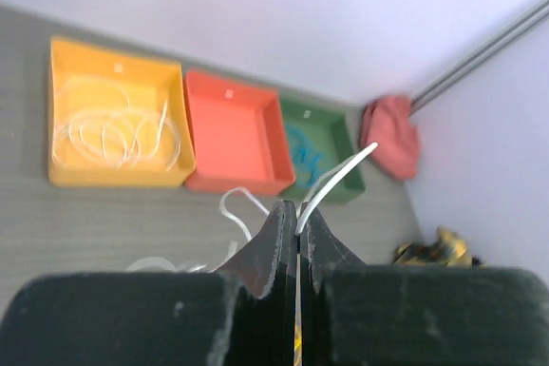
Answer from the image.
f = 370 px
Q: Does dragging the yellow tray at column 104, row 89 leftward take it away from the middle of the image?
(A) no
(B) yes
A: B
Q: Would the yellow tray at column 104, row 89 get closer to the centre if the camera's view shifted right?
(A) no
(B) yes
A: A
